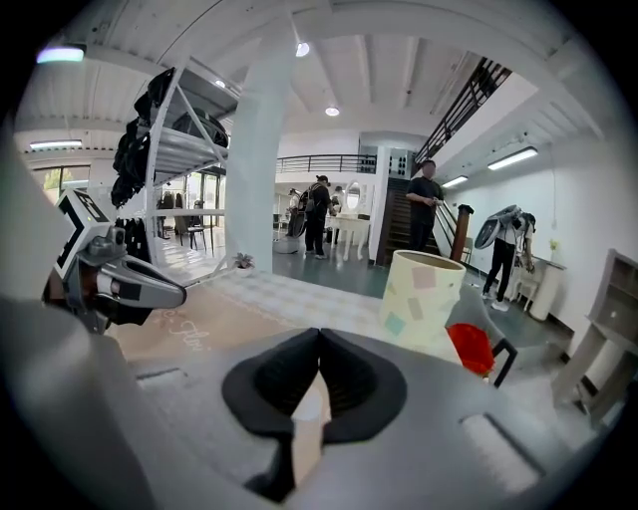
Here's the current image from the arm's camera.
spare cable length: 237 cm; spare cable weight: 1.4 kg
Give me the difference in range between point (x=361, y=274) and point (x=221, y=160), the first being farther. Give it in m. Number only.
1.41
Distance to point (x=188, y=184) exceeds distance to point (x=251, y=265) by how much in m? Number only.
2.99
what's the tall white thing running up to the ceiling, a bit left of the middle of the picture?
it's a white pillar.
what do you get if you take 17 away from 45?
that's 28
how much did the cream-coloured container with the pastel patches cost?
can't tell from a photo
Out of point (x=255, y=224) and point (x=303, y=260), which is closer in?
point (x=255, y=224)
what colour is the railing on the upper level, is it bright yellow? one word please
black
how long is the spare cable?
the spare cable is 237 cm long.
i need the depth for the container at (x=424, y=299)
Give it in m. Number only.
0.26
